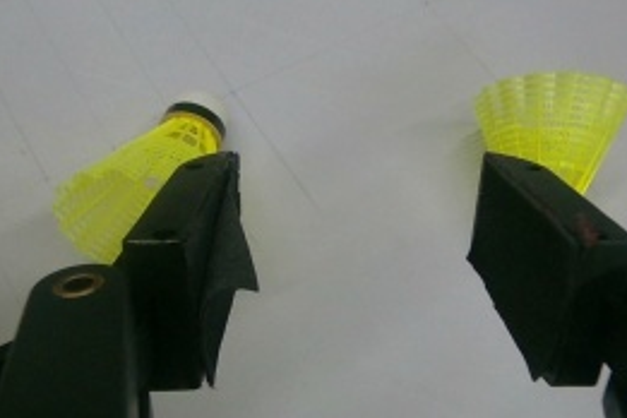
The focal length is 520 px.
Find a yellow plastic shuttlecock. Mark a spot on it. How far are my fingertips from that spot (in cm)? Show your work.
Where the fingertips would meet: pixel (355, 206), depth ~ 10.8 cm
Yellow plastic shuttlecock: pixel (553, 114), depth ~ 20.3 cm
Ahead = object depth - fingertip depth = 20.3 - 10.8 = 9.5 cm
Right of the fingertips ~ 8.2 cm
Down from the fingertips ~ -4.0 cm
Straight-line distance = sqrt(ahead**2 + right**2 + down**2) = sqrt(9.5**2 + 8.2**2 + (-4.0)**2) = 13.2 cm
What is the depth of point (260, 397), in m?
0.20
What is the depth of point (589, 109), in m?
0.20
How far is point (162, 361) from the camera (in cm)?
8.2
